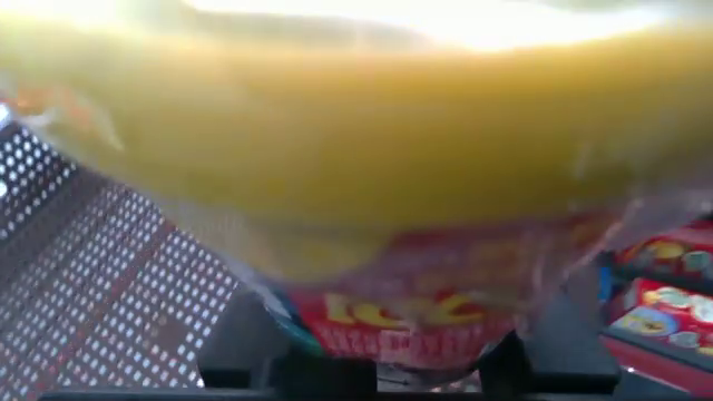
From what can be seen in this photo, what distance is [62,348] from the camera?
0.317 metres

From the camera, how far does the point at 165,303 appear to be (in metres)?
0.319

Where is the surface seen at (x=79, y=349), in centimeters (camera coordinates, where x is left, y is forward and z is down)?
(23.9, 31.4, 12.4)

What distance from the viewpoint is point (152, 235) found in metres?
0.348

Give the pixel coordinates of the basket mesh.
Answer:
(100, 301)

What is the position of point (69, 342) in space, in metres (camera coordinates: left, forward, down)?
(0.250, 0.317, 0.120)

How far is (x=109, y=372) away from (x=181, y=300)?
78 millimetres

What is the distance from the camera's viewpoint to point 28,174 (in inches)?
14.41

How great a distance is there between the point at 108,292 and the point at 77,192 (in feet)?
0.417

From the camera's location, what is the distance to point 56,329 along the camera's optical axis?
0.324 m

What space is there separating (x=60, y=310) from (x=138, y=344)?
9.0 cm

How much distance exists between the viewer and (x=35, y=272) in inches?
13.78

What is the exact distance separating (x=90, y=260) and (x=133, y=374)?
120mm

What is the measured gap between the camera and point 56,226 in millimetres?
366

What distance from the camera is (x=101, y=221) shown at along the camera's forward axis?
0.363m
